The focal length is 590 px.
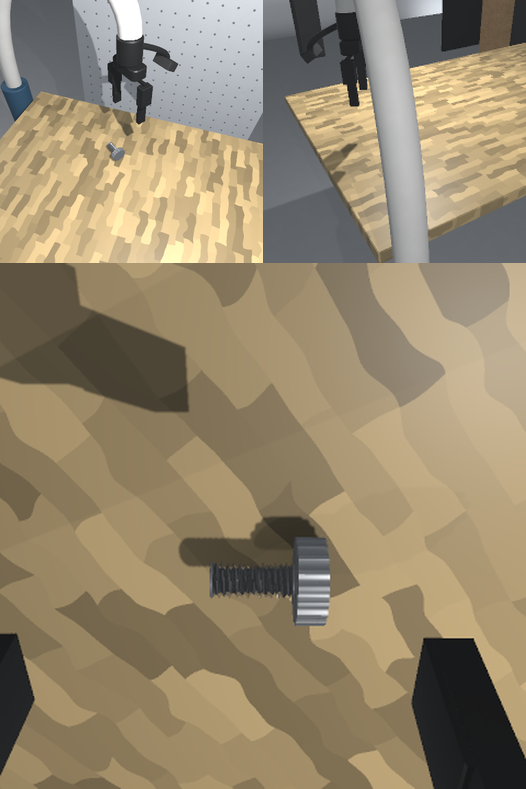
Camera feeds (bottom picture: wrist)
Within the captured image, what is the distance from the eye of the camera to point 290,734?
338mm

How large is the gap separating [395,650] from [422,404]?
0.134 m

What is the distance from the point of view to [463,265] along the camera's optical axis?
0.685 ft

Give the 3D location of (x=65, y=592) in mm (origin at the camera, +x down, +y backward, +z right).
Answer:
(32, -282, -94)

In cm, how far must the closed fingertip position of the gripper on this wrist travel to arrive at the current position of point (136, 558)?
14.6

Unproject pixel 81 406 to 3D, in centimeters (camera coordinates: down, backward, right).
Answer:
(-4.7, -23.4, -7.2)

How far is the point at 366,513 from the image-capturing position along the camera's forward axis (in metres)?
0.262

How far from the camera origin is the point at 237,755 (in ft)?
1.137

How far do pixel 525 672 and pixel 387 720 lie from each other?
7.9cm

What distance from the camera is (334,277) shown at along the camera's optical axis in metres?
0.210

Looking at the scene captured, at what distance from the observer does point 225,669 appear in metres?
0.310

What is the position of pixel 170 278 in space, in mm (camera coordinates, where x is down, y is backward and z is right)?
(-88, -210, -33)

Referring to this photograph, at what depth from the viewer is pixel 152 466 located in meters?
0.248

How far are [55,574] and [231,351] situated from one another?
5.28 inches

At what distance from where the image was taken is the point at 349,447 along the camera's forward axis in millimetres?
245

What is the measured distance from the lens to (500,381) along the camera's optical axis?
0.231 m

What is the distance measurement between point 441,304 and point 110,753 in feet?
0.959

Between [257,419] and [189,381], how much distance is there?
0.030 m

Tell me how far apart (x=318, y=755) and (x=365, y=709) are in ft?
0.151
